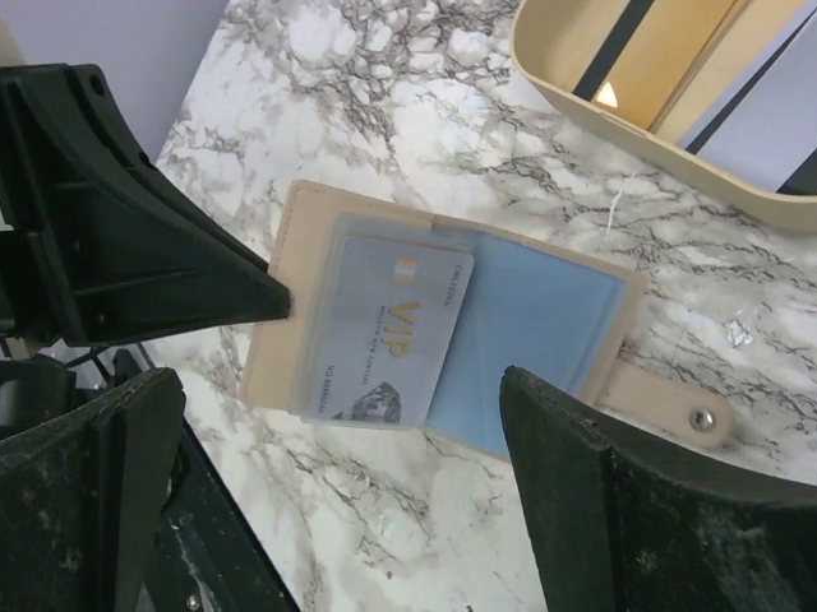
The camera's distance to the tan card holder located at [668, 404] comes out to 23.8 cm.
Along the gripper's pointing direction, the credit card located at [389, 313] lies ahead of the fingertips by 6.0 cm.
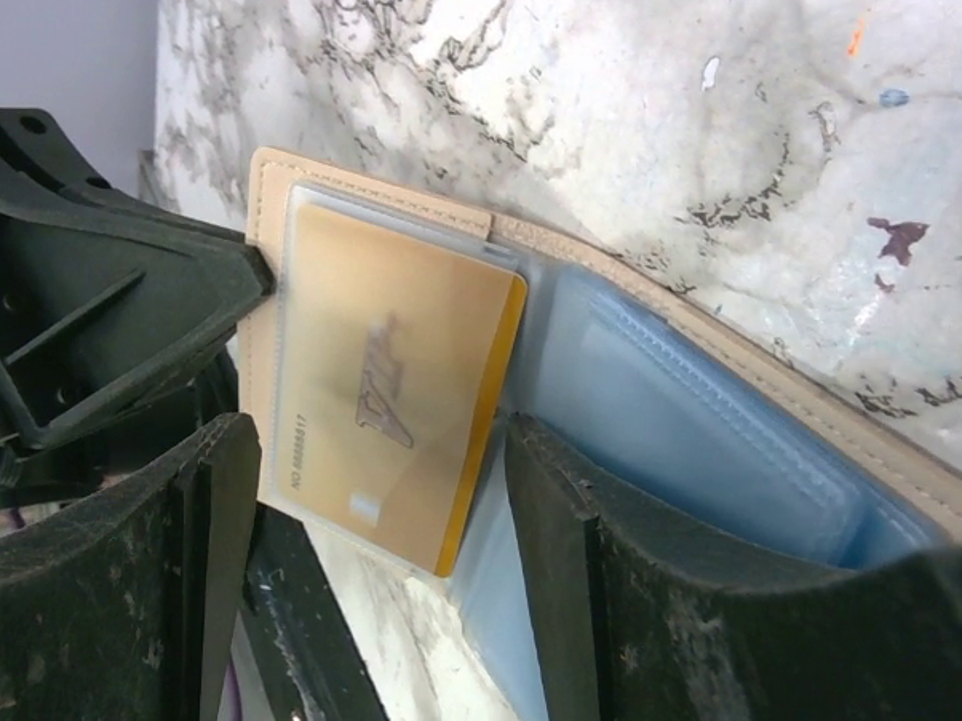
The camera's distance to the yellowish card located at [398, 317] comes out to 15.2 cm.
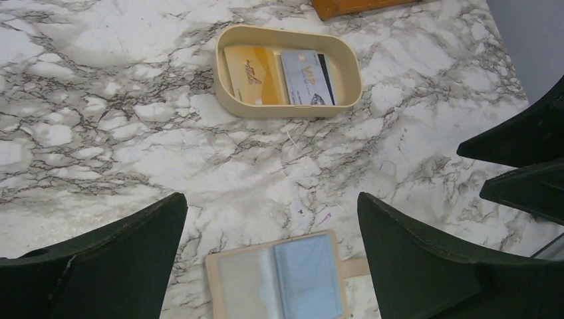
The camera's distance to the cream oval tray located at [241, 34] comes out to 34.3 cm.
